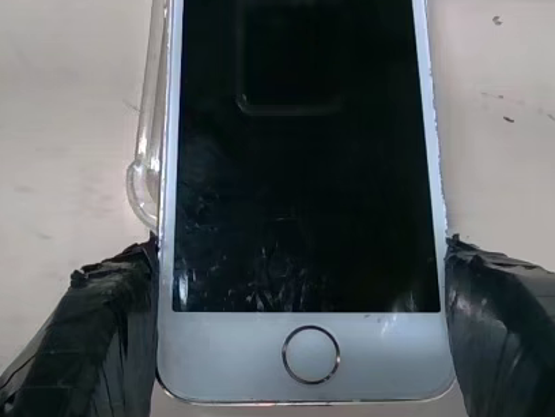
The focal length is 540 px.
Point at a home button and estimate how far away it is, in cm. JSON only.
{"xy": [312, 353], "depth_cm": 9.7}
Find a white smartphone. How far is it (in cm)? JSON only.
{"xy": [302, 218], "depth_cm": 10.3}
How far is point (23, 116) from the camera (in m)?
0.12
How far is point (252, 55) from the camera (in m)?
0.11
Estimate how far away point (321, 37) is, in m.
0.11
